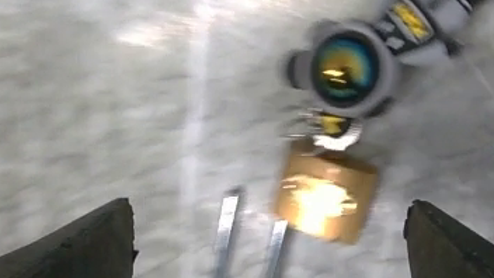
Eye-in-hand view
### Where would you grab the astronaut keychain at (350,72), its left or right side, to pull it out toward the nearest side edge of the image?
Right

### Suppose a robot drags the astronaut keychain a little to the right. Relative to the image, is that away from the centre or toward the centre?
Away from the centre

